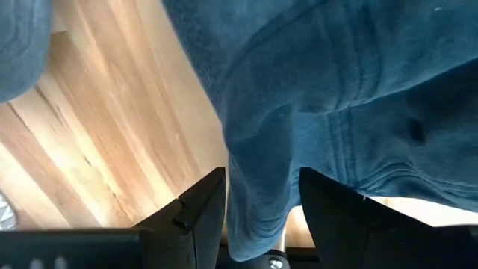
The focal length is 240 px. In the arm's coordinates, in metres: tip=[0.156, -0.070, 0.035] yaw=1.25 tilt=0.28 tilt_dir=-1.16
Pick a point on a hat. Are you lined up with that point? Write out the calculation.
Hat: at (25, 14)
Where the gripper would land: (266, 176)
Offset right in the image ~ -0.135 m
Offset up in the image ~ 0.061 m
Image right, in the arm's axes = (cos(yaw), sin(yaw)) = (cos(1.25), sin(1.25)) = (0.315, 0.949)
Image up, in the arm's axes = (-sin(yaw), cos(yaw)) = (-0.949, 0.315)
Move = offset right * image right + offset up * image up = -0.135 * (0.315, 0.949) + 0.061 * (-0.949, 0.315) = (-0.100, -0.109) m
New position = tip + move = (0.156, -0.070) + (-0.100, -0.109) = (0.056, -0.179) m
Length of the move = sqrt((-0.100)**2 + (-0.109)**2) = 0.148 m
Lined up (within 0.02 m)? 0.148 >= 0.02, so no
